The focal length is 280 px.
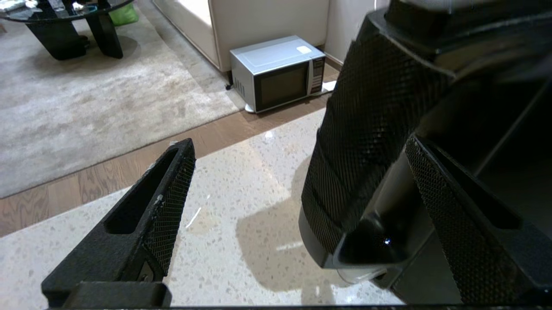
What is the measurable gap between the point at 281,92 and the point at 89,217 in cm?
150.7

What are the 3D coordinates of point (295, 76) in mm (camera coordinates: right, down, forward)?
(107, -483, 1648)

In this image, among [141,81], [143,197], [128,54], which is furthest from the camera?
[128,54]

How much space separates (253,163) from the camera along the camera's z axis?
0.277m

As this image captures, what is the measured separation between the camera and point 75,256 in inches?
2.59

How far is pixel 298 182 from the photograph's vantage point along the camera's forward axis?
263 mm

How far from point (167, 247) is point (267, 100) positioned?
62.99 inches

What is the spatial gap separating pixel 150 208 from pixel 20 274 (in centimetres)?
21.8

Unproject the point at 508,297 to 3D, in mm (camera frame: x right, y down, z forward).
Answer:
(55, 33, 66)

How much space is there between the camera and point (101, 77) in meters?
2.023

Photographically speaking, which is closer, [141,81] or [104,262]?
[104,262]

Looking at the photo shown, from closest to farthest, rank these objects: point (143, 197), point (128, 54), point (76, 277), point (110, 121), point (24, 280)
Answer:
point (76, 277)
point (143, 197)
point (24, 280)
point (110, 121)
point (128, 54)

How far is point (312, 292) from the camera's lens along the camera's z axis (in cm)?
20.0

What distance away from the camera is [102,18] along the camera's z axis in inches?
78.66

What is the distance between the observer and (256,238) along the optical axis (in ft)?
0.734

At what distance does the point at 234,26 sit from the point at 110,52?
47.58 inches

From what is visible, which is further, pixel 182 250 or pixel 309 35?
pixel 309 35

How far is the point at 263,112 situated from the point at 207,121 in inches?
13.36

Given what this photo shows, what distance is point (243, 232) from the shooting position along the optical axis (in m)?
0.228

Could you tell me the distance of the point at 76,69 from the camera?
213.1cm

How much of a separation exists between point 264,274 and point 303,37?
2.037m

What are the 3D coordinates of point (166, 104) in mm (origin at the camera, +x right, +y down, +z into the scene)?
(-702, -342, 1766)

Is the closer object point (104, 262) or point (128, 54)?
point (104, 262)
